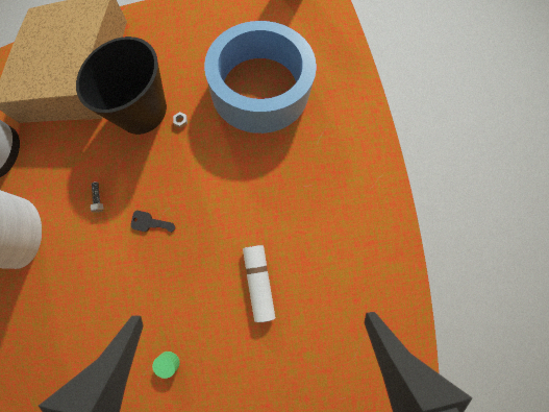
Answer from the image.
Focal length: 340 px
(1) Work out how far the key at (149, 222) is from the camera's viewpoint. Use cm. A rough figure will do. Leave out the unit.
Solution: 30
(2) How far is the cap at (166, 364) away from the key at (149, 222)? Use cm. A rough figure will do. Leave out the unit.
Solution: 13
(3) Depth check: is the cap at (166, 364) in front of the nut at (177, 117) from the camera's point of view? Write 1 for yes and 0 for no.
Solution: 1
(4) what is distance of the bolt at (96, 198) to the camera
Use cm. A rough figure will do. Leave out the unit.
Solution: 29
(5) The battery at (258, 284): less than 10 cm from camera? Write 1 for yes and 0 for no.
Solution: 0
(6) the point at (531, 264) vs the cup at (123, 82), which is further away
Solution: point at (531, 264)
(7) Depth check: is the point at (414, 57) in front of the point at (210, 276) from the camera's point of view? Write 1 for yes and 0 for no.
Solution: 0
(8) ok so the point at (466, 298) and the point at (96, 13), which one is further away from the camera in this shot
Solution: point at (466, 298)
